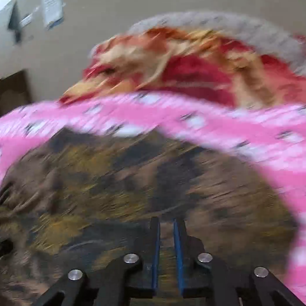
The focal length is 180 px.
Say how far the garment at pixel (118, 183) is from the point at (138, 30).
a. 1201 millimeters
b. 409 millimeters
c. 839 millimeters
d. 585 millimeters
c
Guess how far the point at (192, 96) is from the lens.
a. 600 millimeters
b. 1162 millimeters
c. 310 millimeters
a
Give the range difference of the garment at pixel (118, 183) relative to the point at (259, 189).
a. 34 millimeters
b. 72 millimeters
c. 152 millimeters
a
